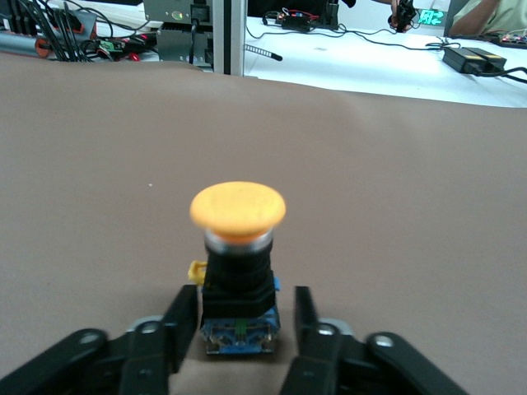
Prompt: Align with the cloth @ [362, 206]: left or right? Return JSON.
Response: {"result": "right"}

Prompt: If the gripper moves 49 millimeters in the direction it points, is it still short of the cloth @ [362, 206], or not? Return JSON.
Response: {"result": true}

